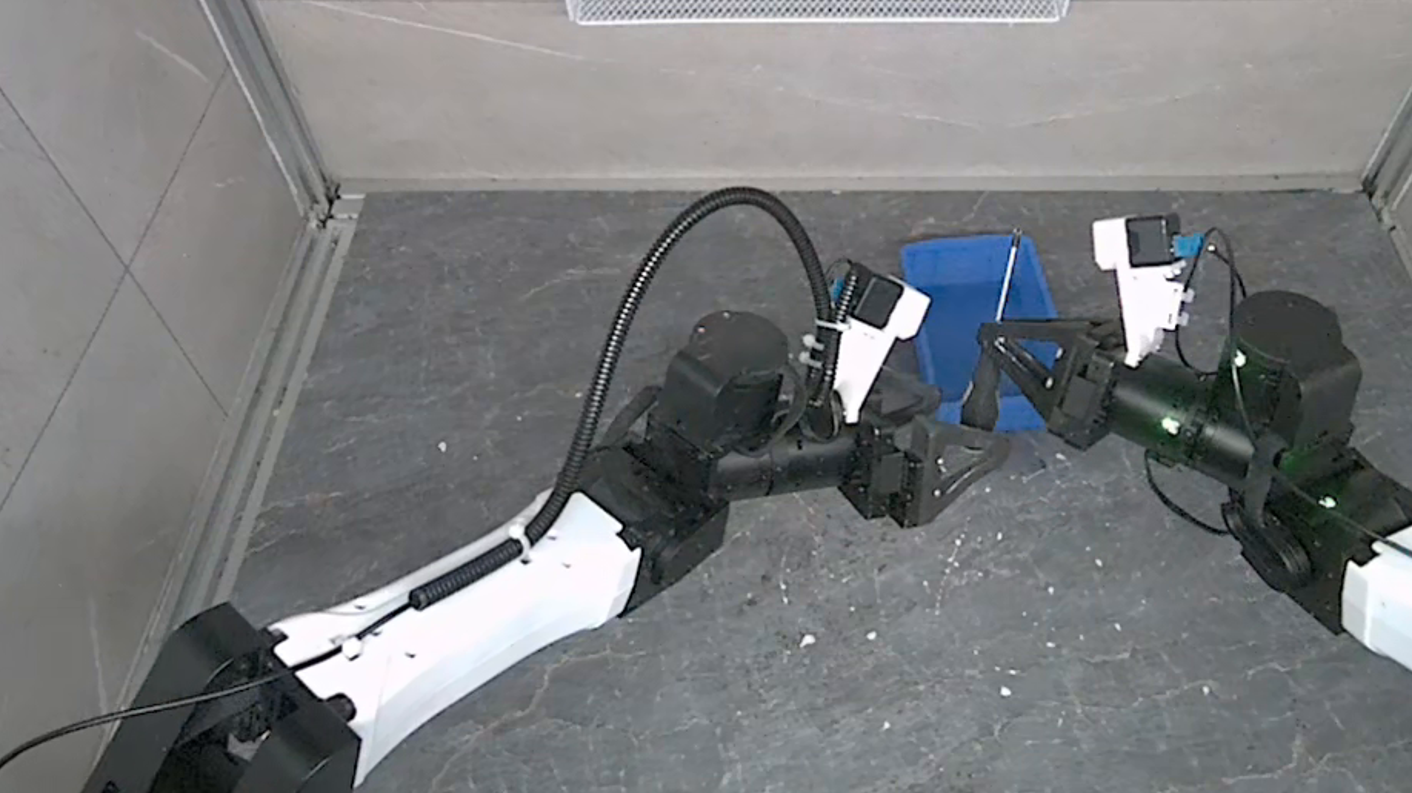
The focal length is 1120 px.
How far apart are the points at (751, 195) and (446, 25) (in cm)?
63.4
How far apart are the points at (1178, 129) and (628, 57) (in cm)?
59.3
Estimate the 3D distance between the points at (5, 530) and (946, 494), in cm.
65.8
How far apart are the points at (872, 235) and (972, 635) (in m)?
0.45
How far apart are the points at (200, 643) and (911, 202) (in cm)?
88.6
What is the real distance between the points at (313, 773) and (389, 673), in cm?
5.5
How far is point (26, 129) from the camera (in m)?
0.81
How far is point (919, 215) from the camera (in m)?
1.21
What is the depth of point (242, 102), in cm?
113.3
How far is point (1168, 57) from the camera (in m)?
1.16
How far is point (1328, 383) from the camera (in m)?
0.58
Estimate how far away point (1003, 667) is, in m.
0.90
